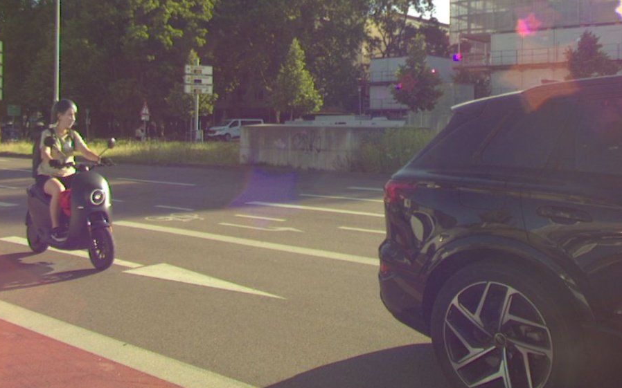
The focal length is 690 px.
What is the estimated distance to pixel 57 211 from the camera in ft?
23.6

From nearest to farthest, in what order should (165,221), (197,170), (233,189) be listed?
1. (165,221)
2. (233,189)
3. (197,170)

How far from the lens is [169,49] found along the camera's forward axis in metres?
62.3

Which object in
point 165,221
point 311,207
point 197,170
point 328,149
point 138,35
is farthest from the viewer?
point 138,35

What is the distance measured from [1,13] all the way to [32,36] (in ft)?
13.0

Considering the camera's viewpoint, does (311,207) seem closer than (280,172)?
Yes

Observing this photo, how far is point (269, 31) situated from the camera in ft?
234

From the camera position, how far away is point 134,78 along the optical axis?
64.1 metres

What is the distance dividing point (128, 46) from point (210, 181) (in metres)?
46.4

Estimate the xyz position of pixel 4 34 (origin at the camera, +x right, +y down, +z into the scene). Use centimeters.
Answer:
(-3280, -1660, 7316)

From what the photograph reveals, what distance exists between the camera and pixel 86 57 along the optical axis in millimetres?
60300

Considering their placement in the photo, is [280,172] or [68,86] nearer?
[280,172]

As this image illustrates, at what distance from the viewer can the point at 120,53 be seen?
68816mm

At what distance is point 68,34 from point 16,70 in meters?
19.2

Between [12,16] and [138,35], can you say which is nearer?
[138,35]

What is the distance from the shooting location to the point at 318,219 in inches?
398

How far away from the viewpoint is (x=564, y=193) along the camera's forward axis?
3253 mm

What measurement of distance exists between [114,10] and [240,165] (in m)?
51.3

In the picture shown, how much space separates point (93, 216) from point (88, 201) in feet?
0.86

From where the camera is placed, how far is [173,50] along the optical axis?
63.3 metres

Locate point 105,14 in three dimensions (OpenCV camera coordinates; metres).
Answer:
(-18.09, -15.33, 59.80)

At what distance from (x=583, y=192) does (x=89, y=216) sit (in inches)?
215

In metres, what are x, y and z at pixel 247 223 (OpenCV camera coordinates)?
(-0.90, 0.38, 9.86)
